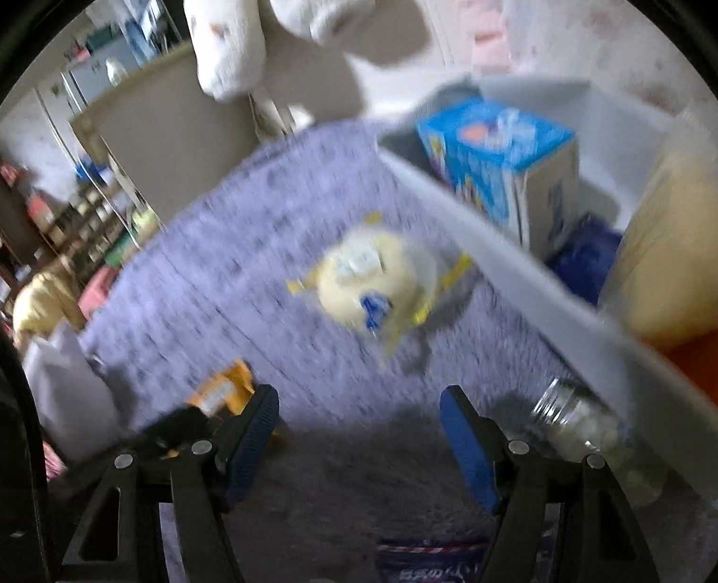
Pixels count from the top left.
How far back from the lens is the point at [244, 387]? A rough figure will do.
Somewhere near 18 centimetres.
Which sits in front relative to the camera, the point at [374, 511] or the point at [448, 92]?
The point at [374, 511], by the look of it.
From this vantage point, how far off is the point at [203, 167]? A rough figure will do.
The point at [203, 167] sits about 56 centimetres away.
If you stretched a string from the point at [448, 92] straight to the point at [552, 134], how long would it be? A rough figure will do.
roughly 10 centimetres
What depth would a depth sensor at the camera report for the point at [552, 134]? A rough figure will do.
Estimated at 12 centimetres.
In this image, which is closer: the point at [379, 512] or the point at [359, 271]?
Looks like the point at [379, 512].
